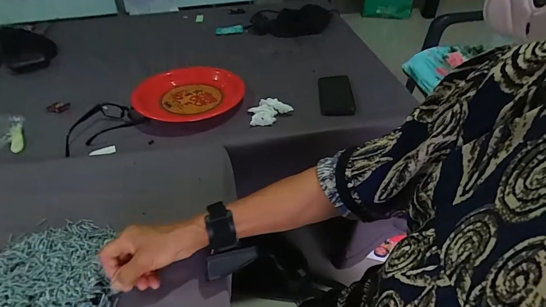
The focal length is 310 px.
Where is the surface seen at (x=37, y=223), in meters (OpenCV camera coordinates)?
(-0.378, 0.113, 0.500)

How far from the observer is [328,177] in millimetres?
396

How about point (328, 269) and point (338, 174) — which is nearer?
point (338, 174)

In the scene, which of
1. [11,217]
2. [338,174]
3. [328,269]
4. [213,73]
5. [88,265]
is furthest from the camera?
[328,269]

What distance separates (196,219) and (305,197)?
14.3cm

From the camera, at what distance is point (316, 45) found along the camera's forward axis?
0.902 meters

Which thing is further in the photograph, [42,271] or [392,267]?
[42,271]

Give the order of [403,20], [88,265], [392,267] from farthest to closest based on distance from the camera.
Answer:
1. [403,20]
2. [88,265]
3. [392,267]

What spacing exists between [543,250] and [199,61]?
56.90 inches

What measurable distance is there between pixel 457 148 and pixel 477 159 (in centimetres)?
1.8

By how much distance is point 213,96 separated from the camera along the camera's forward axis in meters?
0.773

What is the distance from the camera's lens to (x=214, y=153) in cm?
63.8

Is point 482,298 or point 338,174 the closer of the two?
point 482,298

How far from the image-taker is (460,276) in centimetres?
20.3

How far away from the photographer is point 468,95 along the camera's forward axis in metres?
0.228

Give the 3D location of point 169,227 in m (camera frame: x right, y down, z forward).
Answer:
(-0.130, 0.094, 0.393)

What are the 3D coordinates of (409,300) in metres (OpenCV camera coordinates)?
(0.104, 0.112, 0.238)

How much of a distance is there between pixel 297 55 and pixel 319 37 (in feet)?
0.273

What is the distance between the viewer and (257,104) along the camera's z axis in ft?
2.359

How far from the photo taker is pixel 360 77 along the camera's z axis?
0.979 metres

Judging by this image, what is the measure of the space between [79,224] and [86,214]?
0.82 inches

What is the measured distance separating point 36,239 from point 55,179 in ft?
0.429

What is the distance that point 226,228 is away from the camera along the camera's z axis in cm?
40.3
